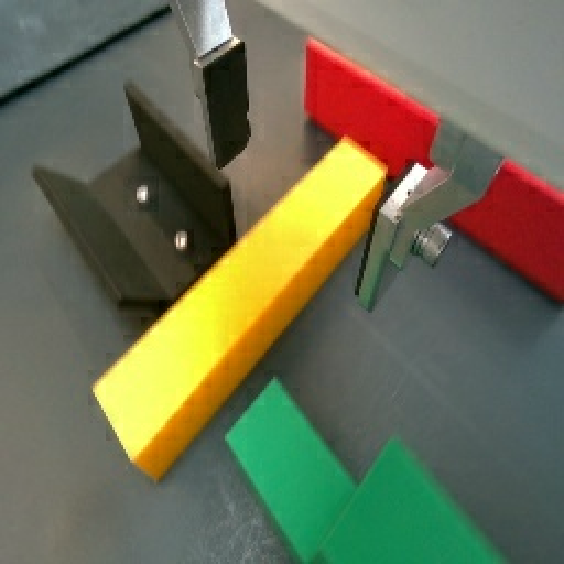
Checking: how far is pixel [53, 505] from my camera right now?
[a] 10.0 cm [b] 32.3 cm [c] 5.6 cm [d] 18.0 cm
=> [d] 18.0 cm
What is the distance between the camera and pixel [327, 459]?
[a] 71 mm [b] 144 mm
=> [b] 144 mm
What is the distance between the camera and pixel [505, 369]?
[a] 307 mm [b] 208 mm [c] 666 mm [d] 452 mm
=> [b] 208 mm
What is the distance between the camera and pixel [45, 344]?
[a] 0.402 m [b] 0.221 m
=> [b] 0.221 m
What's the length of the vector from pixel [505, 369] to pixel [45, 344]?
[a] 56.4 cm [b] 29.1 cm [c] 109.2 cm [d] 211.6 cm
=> [b] 29.1 cm
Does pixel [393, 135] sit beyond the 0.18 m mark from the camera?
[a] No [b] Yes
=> [b] Yes
